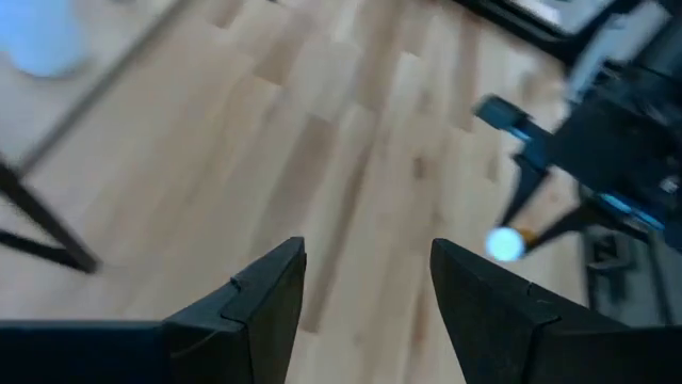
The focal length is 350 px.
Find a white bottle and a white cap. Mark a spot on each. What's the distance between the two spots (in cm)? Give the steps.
White bottle: at (44, 38), depth ≈ 15.6 cm
White cap: at (505, 246), depth ≈ 27.9 cm
Offset across the image ≈ 29.1 cm
Depth offset = 27.9 - 15.6 = 12.3 cm
Straight-line distance = sqrt(offset across the image^2 + depth offset^2) = sqrt(29.1^2 + 12.3^2) = 31.6 cm
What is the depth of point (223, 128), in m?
0.366
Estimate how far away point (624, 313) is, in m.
0.419
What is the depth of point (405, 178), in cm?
42.1
